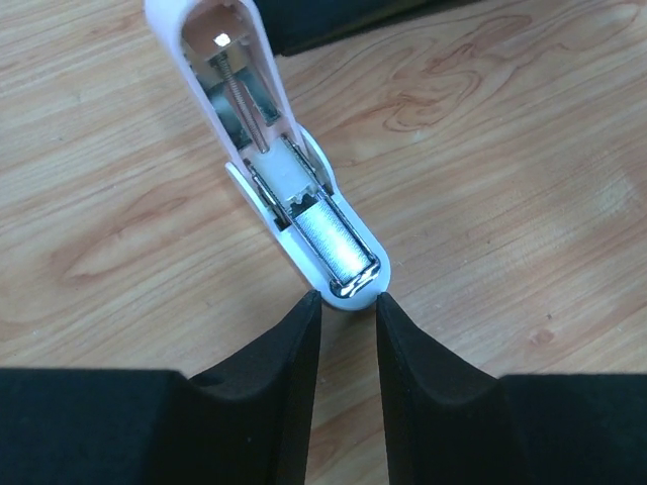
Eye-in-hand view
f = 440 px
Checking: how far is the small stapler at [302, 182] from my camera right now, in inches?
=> 5.7 inches.
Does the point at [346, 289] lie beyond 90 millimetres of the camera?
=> Yes.
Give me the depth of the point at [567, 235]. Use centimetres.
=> 16.2 centimetres.
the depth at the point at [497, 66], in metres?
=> 0.176 metres.
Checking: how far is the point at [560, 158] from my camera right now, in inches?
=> 6.6 inches.
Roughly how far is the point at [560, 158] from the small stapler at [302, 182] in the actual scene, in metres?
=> 0.105 metres.
